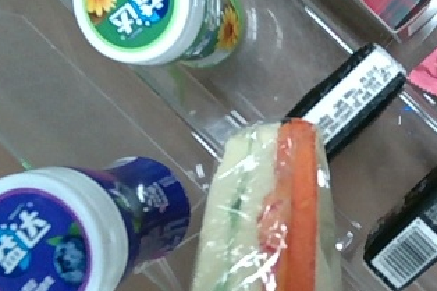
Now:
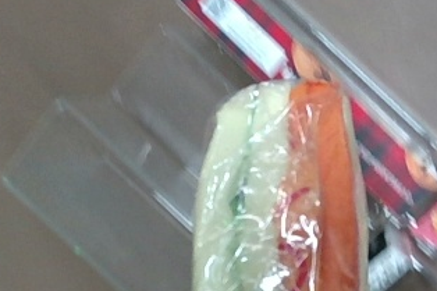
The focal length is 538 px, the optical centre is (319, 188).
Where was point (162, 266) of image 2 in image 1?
[93, 156]
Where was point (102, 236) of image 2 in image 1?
[19, 118]
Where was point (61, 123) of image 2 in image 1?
out of view
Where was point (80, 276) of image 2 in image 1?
out of view
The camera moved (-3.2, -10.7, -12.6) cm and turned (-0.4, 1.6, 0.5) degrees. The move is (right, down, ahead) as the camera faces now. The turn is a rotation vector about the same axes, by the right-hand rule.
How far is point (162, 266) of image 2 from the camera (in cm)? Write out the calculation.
Same point in image 1: (93, 156)
Lens distortion: small
Without the rotation = (93, 156) rotated by (0.4, -1.6, -0.5) degrees = (75, 154)
Shift in y = 154 − 266 = -112 px
Pixels from centre = 154 − 188 = -34 px
Depth = (focal length × move down − pixels from centre × move ahead) / shift = (538 × (-10.7) − (-34) × (-12.6)) / (-112) = (-5756.6 − 428.4) / (-112) = -6185 / (-112) = 55.2 cm
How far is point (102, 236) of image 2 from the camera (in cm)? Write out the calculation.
Same point in image 1: (19, 118)
Lens distortion: small
Without the rotation = (19, 118) rotated by (0.4, -1.6, -0.5) degrees = (-2, 116)
Shift in y = 116 − 236 = -120 px
Pixels from centre = 116 − 188 = -72 px
Depth = (focal length × move down − pixels from centre × move ahead) / shift = (538 × (-10.7) − (-72) × (-12.6)) / (-120) = (-5756.6 − 907.2) / (-120) = -6663.8 / (-120) = 55.5 cm
